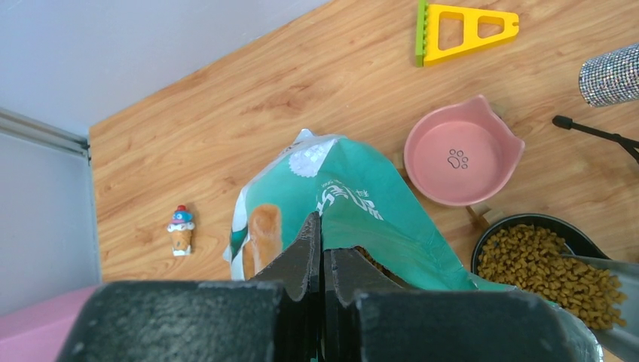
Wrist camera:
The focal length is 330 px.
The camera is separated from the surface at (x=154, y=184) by 58.1 cm.
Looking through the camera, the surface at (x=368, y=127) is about 48.6 cm away.
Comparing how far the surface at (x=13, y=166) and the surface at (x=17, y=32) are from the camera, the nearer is the surface at (x=17, y=32).
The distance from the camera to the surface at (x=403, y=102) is 47.9 cm.
